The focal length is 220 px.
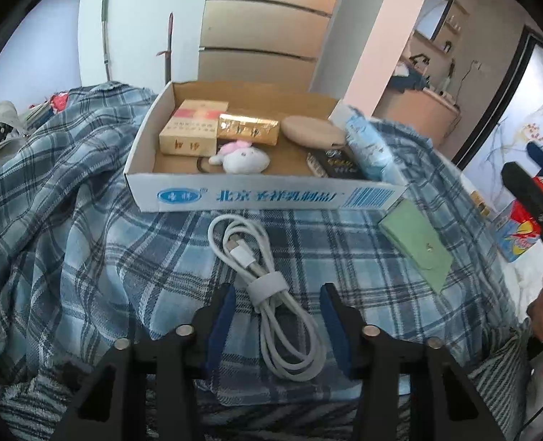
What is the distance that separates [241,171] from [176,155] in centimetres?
7.8

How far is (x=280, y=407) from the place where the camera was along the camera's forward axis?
0.264ft

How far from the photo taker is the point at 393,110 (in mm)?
1113

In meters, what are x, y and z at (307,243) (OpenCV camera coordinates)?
(0.028, 0.017, 0.169)

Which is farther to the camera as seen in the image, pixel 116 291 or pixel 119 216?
pixel 119 216

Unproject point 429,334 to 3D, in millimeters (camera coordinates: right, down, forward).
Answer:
(132, 94, 131)

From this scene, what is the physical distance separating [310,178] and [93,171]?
18.3 cm

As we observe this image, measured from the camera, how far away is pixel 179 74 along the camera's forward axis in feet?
3.678

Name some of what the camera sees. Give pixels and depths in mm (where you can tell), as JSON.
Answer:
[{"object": "green felt pouch", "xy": [416, 246], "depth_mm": 184}, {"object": "colourful carton", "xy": [517, 237]}, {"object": "cardboard box", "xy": [242, 197], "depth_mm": 158}, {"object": "pale blue tissue pack", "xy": [372, 150], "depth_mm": 183}, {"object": "white plush bunny", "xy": [242, 157], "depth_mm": 170}, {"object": "coiled white cable", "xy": [267, 287]}]

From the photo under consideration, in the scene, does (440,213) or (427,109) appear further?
(427,109)

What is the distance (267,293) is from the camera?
11.8 cm

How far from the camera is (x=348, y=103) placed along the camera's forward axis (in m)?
1.089

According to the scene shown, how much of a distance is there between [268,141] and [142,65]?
1.496 meters

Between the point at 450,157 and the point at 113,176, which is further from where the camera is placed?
the point at 450,157

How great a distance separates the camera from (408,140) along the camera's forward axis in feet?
0.942

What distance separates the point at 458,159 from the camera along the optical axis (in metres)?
1.358

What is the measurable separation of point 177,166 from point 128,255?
0.323 feet

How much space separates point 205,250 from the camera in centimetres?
14.5
